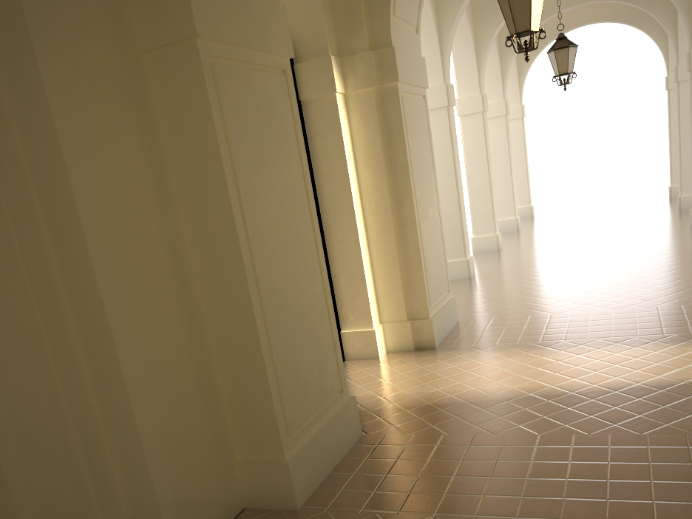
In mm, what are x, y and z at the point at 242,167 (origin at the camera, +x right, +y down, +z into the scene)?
(-772, -672, 4998)

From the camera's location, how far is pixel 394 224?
29.7 ft

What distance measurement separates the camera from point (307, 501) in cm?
515

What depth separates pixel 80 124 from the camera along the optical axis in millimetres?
4181

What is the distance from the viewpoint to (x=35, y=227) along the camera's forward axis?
4108 millimetres

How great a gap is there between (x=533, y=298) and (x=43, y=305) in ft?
28.9

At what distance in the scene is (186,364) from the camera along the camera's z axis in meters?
4.78

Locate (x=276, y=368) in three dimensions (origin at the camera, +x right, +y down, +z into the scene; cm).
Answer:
(-56, 86, 509)

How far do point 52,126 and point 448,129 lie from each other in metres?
10.7

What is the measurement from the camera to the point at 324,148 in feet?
29.1

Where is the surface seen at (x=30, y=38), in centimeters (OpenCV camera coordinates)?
(-179, -123, 394)

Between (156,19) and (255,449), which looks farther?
(255,449)

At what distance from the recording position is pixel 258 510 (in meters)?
5.13

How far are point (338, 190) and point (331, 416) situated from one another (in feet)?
12.6

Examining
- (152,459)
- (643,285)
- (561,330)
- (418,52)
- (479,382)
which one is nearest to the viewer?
(152,459)

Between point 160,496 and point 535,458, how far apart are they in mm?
3040

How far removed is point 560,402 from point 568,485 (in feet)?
5.71

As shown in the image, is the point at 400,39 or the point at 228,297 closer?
the point at 228,297

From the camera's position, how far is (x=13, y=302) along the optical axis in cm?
392

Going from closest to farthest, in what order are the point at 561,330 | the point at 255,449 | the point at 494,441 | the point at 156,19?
the point at 156,19, the point at 255,449, the point at 494,441, the point at 561,330

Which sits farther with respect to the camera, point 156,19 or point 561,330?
point 561,330

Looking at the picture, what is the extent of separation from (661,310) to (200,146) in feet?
23.4

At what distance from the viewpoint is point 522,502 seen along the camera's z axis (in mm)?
4577
